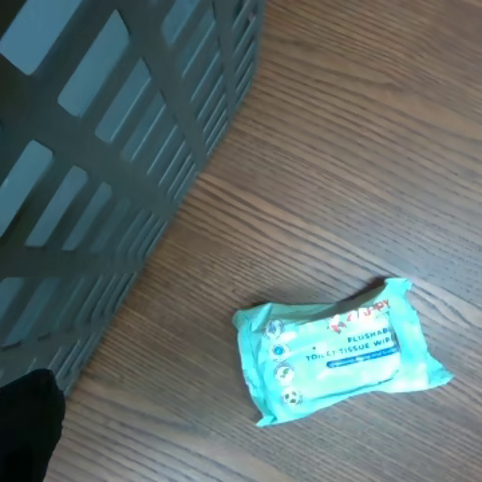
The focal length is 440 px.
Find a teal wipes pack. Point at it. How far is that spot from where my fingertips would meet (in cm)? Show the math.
Where the fingertips would meet: pixel (270, 396), depth ~ 9.5 cm
Teal wipes pack: pixel (339, 351), depth ~ 27.3 cm
Ahead = object depth - fingertip depth = 27.3 - 9.5 = 17.8 cm
Right of the fingertips ~ 4.1 cm
Down from the fingertips ~ 3.5 cm
Distance = sqrt(ahead**2 + right**2 + down**2) = sqrt(17.8**2 + 4.1**2 + 3.5**2) = 18.6 cm
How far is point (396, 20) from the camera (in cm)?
33.0
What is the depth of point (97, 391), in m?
0.30
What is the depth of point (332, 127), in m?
0.32
